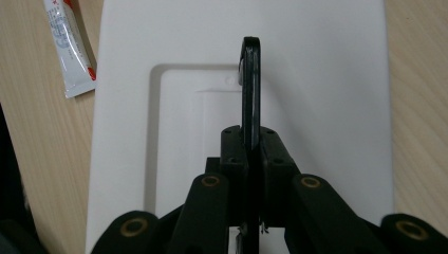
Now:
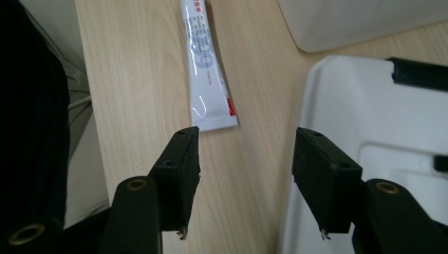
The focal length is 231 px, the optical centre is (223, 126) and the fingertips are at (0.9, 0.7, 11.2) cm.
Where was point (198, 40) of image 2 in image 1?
[58, 26]
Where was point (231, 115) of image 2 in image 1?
[93, 80]
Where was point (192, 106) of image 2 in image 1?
[64, 79]
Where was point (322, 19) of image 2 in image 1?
out of view
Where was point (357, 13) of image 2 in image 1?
out of view
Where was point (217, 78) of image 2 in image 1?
[75, 54]
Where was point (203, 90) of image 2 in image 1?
[68, 65]
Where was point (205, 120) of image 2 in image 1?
[75, 87]
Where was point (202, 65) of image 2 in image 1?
[63, 45]
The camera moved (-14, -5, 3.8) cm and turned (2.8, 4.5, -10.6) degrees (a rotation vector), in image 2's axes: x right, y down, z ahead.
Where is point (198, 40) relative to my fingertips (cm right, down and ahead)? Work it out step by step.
Same point in image 1: (58, 26)
Lens distortion: small
With the camera's turn undone = (58, 26) rotated by (-2.8, -4.5, 10.6) degrees = (55, 3)
Shift in x = 55 − 198 = -143 px
Pixels from centre = 55 − 223 = -168 px
Depth = (focal length × move right − pixels from centre × move ahead) / shift = (231 × (-14) − (-168) × 3.8) / (-143) = (-3234 − (-638.4)) / (-143) = -2595.6 / (-143) = 18.2 cm
Right of the camera = (x − centre x) × depth / focal length = (198 − 223) × 18.2 / 231 = -2.0 cm
Down from the camera = (y − centre y) × depth / focal length = (40 − 126) × 18.2 / 231 = -6.8 cm
Offset = (right, down, depth) − fingertips = (-2.0, -6.8, 18.2) − (0.9, 0.7, 11.2) = (-2.9, -7.5, 7.0) cm
Between the fingers? no
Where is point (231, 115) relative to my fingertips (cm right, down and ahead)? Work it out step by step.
Same point in image 1: (93, 80)
Lens distortion: small
With the camera's turn undone = (93, 80) rotated by (-2.8, -4.5, 10.6) degrees = (80, 64)
Shift in x = 80 − 231 = -151 px
Pixels from centre = 80 − 223 = -143 px
Depth = (focal length × move right − pixels from centre × move ahead) / shift = (231 × (-14) − (-143) × 3.8) / (-151) = (-3234 − (-543.4)) / (-151) = -2690.6 / (-151) = 17.8 cm
Right of the camera = (x − centre x) × depth / focal length = (231 − 223) × 17.8 / 231 = 0.6 cm
Down from the camera = (y − centre y) × depth / focal length = (115 − 126) × 17.8 / 231 = -0.8 cm
Offset = (right, down, depth) − fingertips = (0.6, -0.8, 17.8) − (0.9, 0.7, 11.2) = (-0.3, -1.5, 6.6) cm
Between the fingers? no
